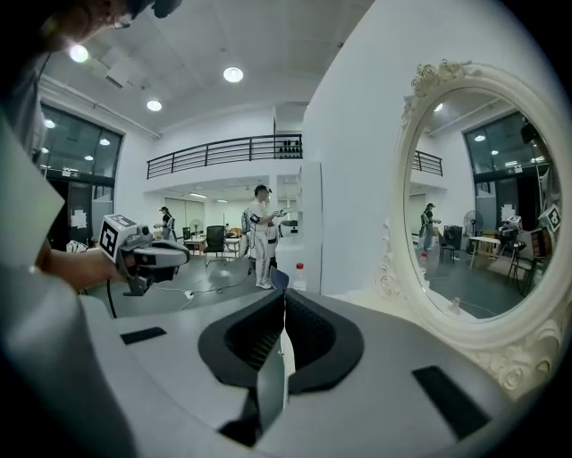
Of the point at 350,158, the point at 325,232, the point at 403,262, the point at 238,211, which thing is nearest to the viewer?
the point at 403,262

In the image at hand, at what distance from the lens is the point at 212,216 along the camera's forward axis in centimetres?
689.1

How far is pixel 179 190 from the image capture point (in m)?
4.425

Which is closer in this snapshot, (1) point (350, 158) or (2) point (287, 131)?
(1) point (350, 158)

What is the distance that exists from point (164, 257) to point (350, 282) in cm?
95.1

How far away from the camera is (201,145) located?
3.623 meters

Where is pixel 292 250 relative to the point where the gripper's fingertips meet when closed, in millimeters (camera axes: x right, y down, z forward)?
(77, 251, 1588)

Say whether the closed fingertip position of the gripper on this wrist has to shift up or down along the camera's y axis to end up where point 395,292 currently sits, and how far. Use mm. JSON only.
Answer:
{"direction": "down", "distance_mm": 182}

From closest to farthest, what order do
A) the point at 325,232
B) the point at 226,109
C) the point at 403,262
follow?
the point at 403,262 < the point at 325,232 < the point at 226,109

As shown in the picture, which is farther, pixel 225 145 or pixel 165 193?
pixel 165 193

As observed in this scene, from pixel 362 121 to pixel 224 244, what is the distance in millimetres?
3441

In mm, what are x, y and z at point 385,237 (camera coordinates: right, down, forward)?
(384, 42, 462)

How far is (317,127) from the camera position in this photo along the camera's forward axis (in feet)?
5.252

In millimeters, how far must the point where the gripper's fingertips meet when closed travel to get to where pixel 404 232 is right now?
491

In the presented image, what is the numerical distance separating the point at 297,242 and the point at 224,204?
6.063m

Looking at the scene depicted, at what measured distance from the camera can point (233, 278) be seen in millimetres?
2470

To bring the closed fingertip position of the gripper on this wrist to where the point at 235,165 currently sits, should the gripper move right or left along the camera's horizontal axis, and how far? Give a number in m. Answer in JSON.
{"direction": "left", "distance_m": 1.491}

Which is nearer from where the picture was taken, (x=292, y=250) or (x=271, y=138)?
(x=292, y=250)

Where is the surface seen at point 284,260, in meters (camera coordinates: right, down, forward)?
(-0.032, 0.437, 1.714)

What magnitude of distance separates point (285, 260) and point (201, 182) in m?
3.790

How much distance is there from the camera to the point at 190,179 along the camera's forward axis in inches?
145.79

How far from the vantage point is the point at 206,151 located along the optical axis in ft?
11.930

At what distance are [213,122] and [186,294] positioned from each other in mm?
5163

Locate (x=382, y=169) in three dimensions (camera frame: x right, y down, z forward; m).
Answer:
(0.393, -0.235, 0.466)

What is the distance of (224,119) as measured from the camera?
3.690 metres

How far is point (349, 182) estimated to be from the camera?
82.7cm

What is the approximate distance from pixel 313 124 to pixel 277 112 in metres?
3.226
